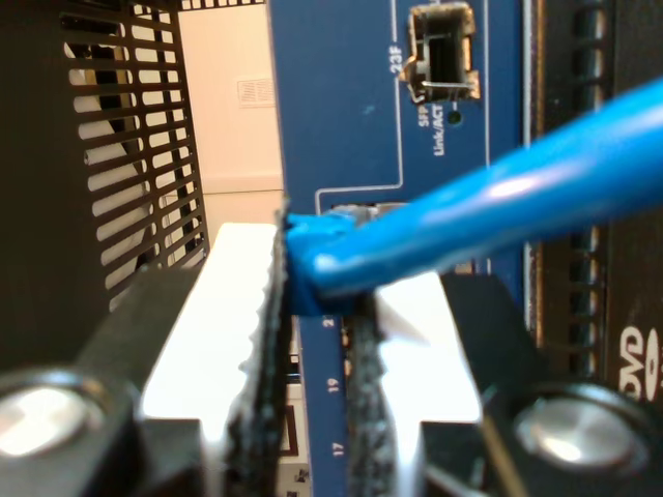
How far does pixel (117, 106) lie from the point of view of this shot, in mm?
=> 384 millimetres
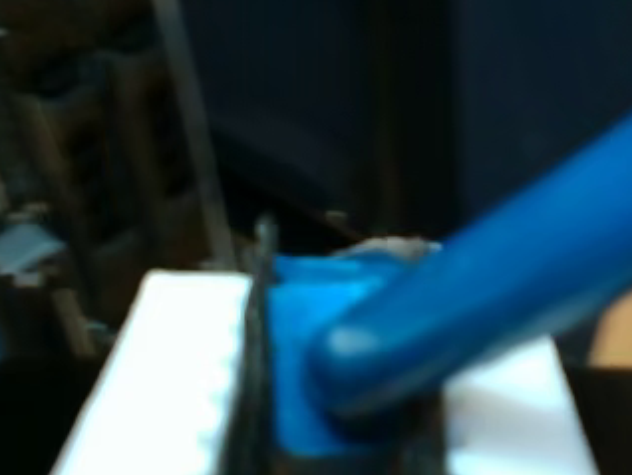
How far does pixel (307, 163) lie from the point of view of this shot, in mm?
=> 609 millimetres
